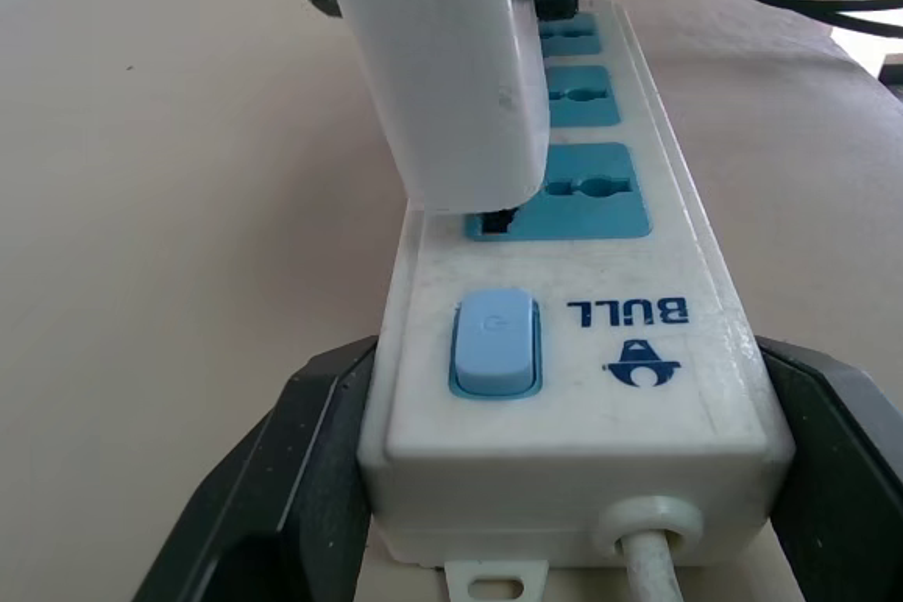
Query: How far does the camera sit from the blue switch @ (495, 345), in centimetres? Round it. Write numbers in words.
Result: nine centimetres
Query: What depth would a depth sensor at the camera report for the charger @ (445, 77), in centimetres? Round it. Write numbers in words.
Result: eight centimetres
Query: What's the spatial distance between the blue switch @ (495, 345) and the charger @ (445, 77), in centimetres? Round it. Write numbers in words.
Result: four centimetres
